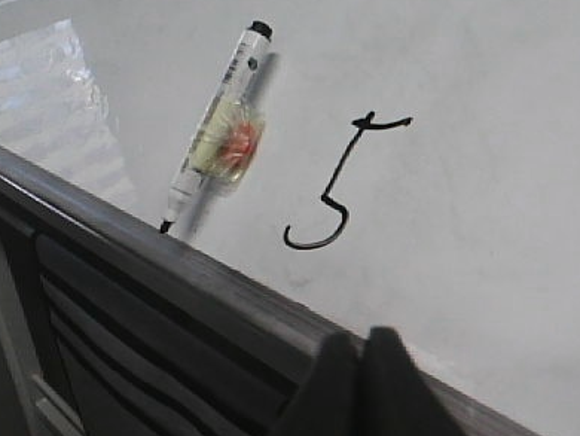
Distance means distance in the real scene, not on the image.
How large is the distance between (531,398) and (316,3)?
0.260 metres

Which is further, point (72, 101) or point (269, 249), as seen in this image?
point (72, 101)

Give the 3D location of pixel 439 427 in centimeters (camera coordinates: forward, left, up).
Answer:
(8.3, -1.7, -2.4)

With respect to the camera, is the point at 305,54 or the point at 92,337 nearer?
the point at 305,54

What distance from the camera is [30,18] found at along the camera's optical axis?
2.255 ft

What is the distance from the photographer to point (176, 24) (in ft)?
1.704

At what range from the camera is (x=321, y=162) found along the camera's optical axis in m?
0.379

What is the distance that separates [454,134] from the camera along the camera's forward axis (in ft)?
1.076

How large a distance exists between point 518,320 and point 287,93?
0.197 metres

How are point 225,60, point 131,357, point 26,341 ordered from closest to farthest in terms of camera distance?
point 225,60 < point 131,357 < point 26,341

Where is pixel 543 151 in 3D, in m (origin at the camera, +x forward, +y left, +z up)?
(0.294, -0.106, 0.028)

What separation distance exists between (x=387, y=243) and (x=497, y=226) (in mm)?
56

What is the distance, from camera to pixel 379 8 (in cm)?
38.7

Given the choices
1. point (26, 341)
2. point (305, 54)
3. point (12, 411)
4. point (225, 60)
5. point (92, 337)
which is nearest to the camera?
point (305, 54)

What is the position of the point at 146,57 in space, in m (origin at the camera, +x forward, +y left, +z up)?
(0.532, 0.102, 0.115)

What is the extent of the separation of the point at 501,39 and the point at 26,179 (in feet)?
1.318

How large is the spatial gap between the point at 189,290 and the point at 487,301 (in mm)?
186

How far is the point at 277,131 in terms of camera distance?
411mm

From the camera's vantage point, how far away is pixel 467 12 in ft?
1.134

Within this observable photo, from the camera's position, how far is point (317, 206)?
37.1cm

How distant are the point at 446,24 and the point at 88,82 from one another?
32.4 cm

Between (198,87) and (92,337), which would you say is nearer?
(198,87)

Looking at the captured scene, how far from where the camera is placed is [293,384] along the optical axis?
44.3cm
